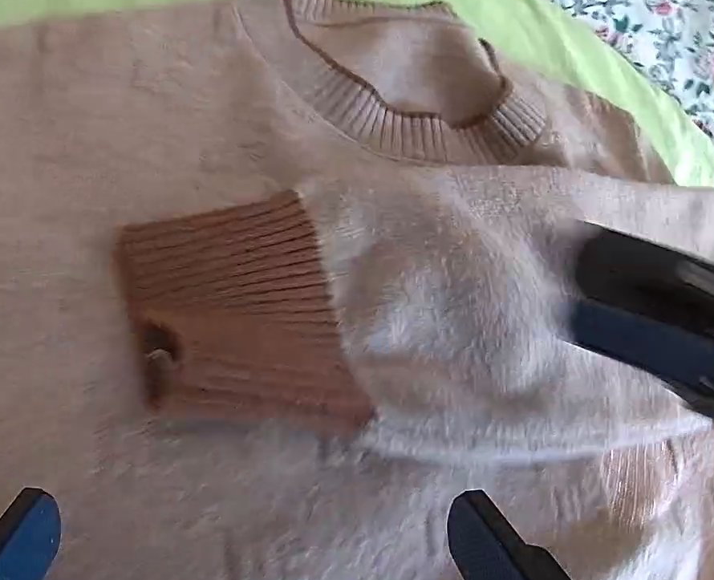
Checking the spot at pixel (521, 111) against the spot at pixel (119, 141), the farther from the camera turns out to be the spot at pixel (521, 111).
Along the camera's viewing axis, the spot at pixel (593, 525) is 18.8 centimetres out.
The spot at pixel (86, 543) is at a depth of 11.7 centimetres.
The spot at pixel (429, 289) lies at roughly 16.3 centimetres from the camera.
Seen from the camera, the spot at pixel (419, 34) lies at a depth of 23.7 centimetres.
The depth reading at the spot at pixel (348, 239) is 16.6 centimetres.
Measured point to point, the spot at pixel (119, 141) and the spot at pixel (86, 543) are 14.9 centimetres apart.
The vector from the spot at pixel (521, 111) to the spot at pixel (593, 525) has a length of 19.8 centimetres.
